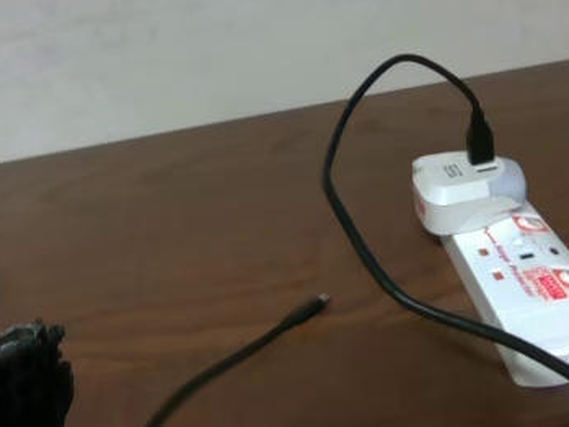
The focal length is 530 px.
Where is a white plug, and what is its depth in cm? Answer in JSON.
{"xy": [467, 196], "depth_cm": 33.0}
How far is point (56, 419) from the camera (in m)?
0.092
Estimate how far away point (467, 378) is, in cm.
27.9
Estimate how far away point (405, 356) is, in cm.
29.8
